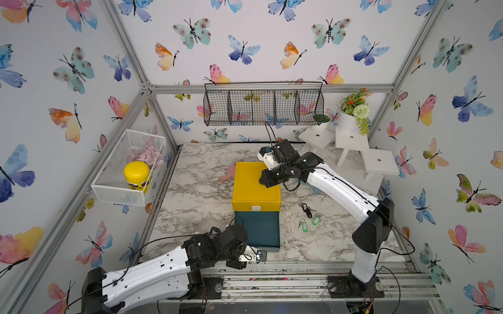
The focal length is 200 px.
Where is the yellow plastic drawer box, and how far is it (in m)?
(251, 195), 0.763 m
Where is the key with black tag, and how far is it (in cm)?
(308, 211), 95.9 cm
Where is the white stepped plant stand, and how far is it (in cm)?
(345, 142), 94.0 cm
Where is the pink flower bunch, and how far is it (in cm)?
(151, 155), 70.4 cm
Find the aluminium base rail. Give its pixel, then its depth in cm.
(244, 282), 77.2 cm
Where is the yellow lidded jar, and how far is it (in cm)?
(137, 174), 64.2 cm
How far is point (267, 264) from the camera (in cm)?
82.8
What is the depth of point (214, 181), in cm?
107.5
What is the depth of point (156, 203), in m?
1.046
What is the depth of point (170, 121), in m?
1.116
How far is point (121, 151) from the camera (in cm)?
74.3
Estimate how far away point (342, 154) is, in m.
1.036
